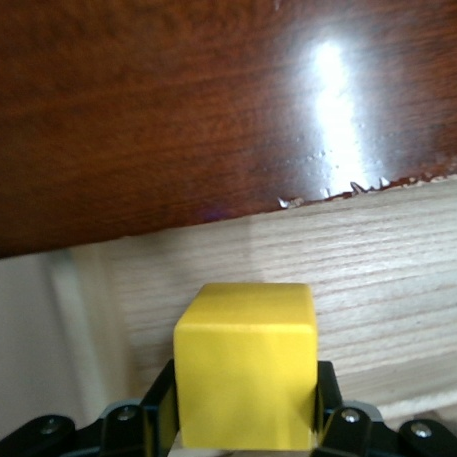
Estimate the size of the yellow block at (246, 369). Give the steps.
Actual span ~ 6.3 cm
Edges: (246, 284), (246, 449)
Apparent span = 449 - 284 = 165 px
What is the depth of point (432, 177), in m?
0.143
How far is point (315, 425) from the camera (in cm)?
13.2
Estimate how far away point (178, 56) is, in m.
0.128
